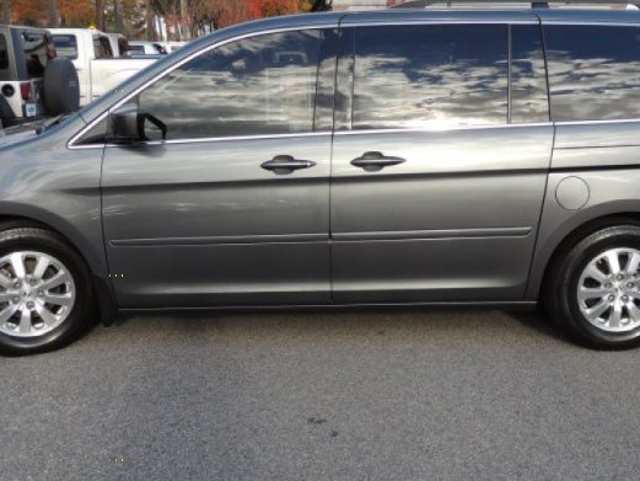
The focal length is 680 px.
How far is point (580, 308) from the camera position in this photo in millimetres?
3760

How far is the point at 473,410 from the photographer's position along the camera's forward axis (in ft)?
10.6

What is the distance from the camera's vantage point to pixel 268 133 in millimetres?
3649

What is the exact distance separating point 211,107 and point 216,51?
315 millimetres

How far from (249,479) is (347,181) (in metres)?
1.56

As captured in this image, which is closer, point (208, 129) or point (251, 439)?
point (251, 439)

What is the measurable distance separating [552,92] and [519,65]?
0.77ft

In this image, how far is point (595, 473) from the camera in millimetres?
2721

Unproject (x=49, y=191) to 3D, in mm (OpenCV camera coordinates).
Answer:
(-1434, -264, 3679)

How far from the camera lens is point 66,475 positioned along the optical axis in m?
2.83

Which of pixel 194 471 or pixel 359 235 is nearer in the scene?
pixel 194 471

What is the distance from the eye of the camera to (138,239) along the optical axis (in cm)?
371

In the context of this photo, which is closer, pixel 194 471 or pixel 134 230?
pixel 194 471

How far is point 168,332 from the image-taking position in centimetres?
420

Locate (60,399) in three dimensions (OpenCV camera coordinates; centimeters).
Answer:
(-127, 78, 344)

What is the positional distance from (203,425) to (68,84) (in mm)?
6955

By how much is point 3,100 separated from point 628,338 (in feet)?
28.5

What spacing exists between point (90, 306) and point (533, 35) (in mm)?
2911

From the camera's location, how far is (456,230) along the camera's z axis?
3647 mm

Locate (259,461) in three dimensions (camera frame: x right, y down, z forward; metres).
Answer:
(-0.25, 0.92, 2.88)

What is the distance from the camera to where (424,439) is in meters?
2.99
